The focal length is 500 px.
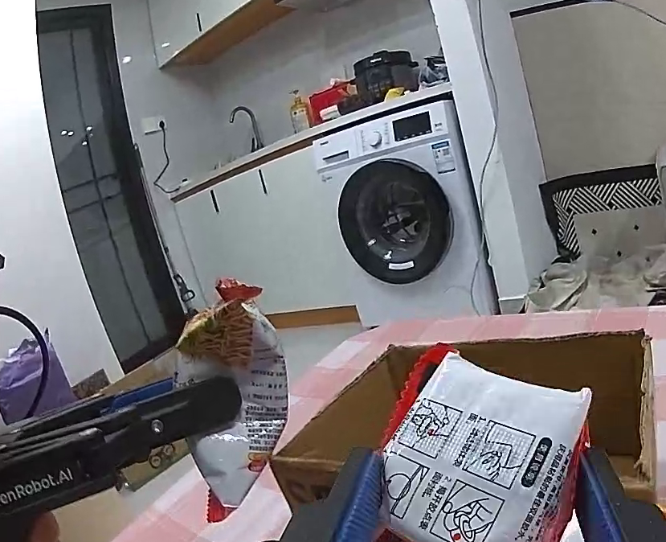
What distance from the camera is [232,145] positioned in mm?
3578

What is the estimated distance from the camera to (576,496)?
9.8 centimetres

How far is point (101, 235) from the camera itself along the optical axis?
2.999 metres

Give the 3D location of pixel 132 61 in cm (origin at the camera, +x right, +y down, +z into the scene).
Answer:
(-151.6, -148.6, 310.9)

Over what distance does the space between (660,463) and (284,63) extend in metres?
3.254

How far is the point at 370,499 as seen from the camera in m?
0.106

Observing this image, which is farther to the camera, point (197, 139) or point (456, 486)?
point (197, 139)

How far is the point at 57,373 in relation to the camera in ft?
5.288

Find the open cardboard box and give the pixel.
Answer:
[602, 386]

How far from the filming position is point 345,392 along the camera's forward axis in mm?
358

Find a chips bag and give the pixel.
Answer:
[261, 375]

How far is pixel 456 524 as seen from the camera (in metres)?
0.104

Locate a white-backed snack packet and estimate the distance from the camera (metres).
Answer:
[487, 467], 0.108 metres

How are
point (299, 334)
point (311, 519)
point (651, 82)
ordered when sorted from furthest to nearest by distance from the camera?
point (299, 334), point (651, 82), point (311, 519)

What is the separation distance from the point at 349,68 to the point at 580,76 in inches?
52.80

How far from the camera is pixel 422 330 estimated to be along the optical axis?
0.725 metres

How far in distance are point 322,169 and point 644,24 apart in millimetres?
1734

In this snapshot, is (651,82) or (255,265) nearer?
(651,82)

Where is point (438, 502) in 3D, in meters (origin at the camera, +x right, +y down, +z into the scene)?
(0.024, 0.056, 0.109)

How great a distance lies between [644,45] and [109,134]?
320.4 cm
